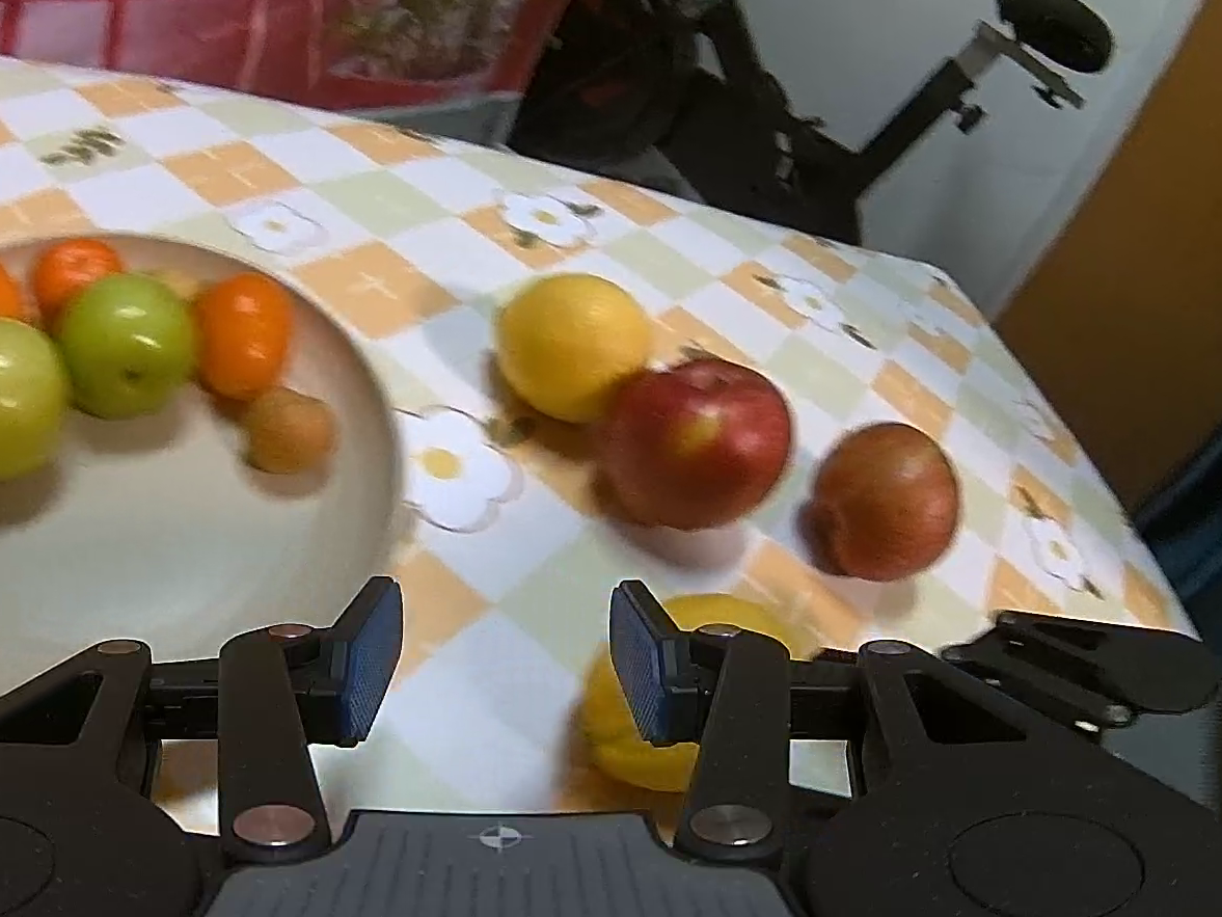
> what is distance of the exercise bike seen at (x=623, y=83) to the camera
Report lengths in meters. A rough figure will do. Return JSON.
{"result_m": 1.30}
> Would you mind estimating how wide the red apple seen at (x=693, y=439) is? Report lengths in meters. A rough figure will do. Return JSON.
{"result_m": 0.07}
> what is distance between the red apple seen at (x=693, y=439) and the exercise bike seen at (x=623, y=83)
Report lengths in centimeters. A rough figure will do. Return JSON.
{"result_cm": 122}
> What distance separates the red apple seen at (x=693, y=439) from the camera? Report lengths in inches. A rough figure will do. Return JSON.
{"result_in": 10}
